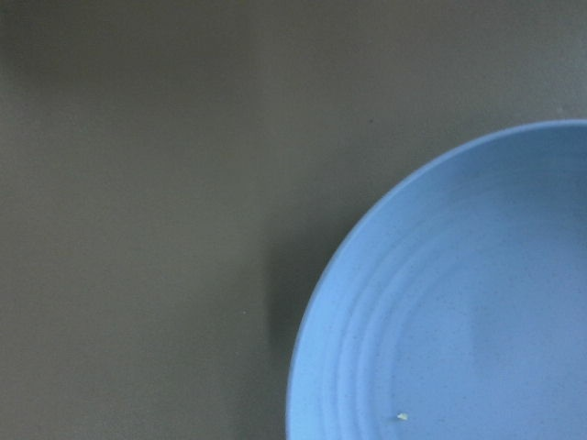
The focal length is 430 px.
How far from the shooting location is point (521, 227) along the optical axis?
0.188m

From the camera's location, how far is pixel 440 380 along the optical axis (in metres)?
0.187

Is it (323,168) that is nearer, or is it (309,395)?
(309,395)

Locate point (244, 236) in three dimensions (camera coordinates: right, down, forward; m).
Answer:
(-0.023, 0.006, 0.196)

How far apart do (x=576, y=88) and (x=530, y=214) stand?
0.064 metres

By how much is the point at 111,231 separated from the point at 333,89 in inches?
4.79

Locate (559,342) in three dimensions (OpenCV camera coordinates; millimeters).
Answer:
(117, 53, 187)

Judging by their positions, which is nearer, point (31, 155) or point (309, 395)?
point (309, 395)

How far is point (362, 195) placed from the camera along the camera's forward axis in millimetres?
195

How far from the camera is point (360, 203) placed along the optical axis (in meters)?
0.195

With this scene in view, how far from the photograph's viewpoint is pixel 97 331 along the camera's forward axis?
196 millimetres

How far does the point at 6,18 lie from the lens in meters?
0.202

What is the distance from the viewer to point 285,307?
19.5 cm

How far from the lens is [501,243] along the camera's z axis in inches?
7.41

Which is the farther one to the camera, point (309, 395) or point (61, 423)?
point (61, 423)

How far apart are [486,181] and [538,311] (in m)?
0.063

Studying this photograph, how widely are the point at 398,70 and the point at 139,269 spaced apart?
0.493ft

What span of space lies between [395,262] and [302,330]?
5.2cm

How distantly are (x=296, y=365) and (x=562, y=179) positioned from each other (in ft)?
0.452

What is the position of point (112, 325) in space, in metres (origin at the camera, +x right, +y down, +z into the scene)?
(-0.083, 0.047, 0.196)

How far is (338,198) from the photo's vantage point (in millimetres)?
196
